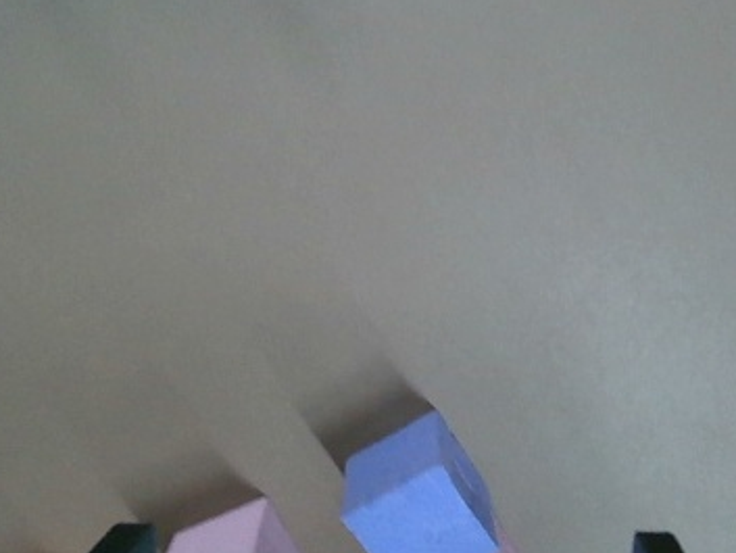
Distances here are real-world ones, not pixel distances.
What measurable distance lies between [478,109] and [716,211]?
136 mm

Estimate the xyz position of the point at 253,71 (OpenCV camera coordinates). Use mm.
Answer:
(-55, -100, 400)

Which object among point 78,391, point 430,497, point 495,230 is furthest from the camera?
point 78,391

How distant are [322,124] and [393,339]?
119mm

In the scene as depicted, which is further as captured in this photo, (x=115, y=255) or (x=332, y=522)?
(x=332, y=522)

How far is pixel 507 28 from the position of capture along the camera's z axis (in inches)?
15.30

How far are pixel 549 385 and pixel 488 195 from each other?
0.111 metres

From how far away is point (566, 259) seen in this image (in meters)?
0.418

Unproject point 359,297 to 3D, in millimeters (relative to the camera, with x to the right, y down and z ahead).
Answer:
(-3, 11, 429)

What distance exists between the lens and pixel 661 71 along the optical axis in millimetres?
390

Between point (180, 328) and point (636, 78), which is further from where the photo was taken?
point (180, 328)

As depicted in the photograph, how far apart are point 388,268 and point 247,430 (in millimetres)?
121

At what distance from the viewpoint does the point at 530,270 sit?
0.421m

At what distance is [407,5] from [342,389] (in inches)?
7.97

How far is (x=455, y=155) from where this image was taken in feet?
1.333

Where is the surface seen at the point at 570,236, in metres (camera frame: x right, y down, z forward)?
(0.106, -0.021, 0.415)

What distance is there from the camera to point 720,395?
435 mm

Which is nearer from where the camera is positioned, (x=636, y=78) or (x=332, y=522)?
(x=636, y=78)

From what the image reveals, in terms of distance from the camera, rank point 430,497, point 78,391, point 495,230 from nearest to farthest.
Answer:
point 430,497 → point 495,230 → point 78,391

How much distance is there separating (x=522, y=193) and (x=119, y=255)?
209 mm

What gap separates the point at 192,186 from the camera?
0.417 m

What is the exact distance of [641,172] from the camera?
40.4 cm

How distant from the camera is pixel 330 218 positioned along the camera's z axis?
1.371ft
